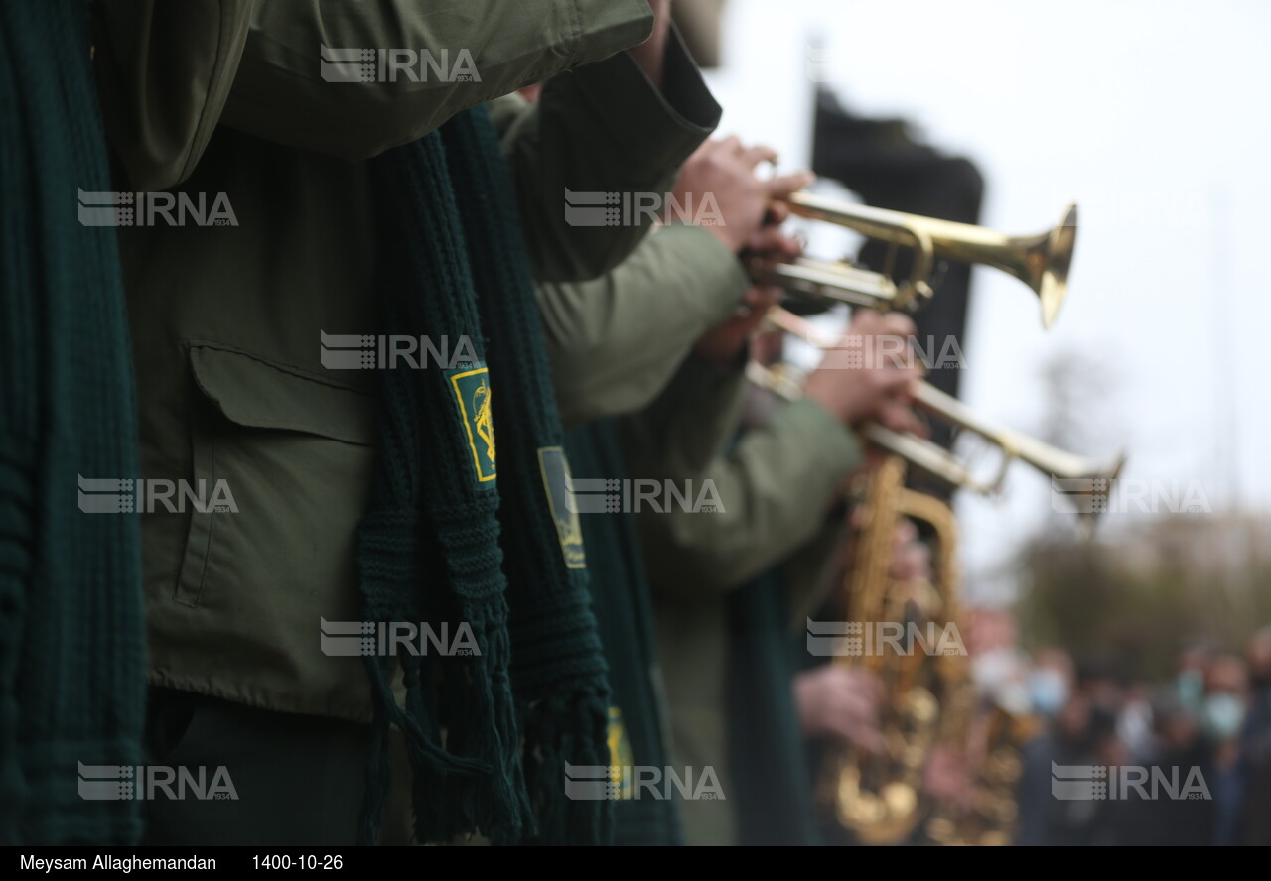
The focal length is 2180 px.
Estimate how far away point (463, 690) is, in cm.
169.6
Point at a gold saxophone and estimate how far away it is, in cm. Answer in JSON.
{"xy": [906, 678], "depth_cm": 372.0}
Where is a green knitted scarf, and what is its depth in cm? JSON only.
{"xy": [476, 519], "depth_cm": 169.5}
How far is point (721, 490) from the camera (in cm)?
255.3
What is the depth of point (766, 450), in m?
2.649
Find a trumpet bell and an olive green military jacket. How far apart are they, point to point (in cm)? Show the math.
Trumpet bell: at (945, 244), depth: about 236.1 cm
Olive green military jacket: at (727, 558), depth: about 251.9 cm
Offset in the image plane: about 41.7 cm
Depth offset = 251.9 - 236.1 = 15.8 cm
Total distance = sqrt(offset in the image plane^2 + depth offset^2) = sqrt(41.7^2 + 15.8^2) = 44.6 cm
